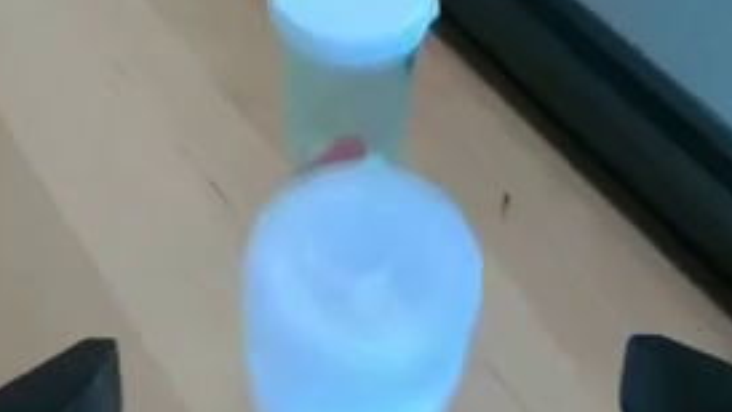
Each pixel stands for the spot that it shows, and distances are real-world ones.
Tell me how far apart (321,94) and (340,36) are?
0.015m

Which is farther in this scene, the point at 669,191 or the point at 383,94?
the point at 669,191

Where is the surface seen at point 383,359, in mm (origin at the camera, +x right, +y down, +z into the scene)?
(2, 19, 108)

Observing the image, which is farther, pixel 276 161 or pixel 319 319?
pixel 276 161

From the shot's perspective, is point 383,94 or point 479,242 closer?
point 383,94

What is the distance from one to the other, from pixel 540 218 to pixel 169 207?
0.259 feet

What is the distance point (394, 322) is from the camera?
108 mm

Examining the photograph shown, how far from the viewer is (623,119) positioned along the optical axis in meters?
0.184

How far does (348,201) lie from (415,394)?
2.7 cm

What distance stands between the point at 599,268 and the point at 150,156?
3.91 inches

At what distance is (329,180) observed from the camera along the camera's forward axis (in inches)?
4.63

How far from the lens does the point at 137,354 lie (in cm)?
16.6

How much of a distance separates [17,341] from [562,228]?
0.113 meters

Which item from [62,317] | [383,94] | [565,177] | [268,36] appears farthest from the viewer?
[268,36]

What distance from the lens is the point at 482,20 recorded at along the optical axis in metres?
0.205

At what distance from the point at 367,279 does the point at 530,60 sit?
103mm

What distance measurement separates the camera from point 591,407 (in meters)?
0.163

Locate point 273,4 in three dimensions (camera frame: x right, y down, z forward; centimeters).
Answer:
(-1.5, -3.2, 13.8)

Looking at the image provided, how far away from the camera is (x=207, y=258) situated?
17.8 centimetres

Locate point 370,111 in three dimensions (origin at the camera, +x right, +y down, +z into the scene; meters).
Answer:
(0.000, -0.016, 0.150)

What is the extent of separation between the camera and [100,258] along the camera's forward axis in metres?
0.178

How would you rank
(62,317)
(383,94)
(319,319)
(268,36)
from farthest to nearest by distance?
(268,36) > (62,317) > (383,94) > (319,319)

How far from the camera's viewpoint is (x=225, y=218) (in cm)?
18.4
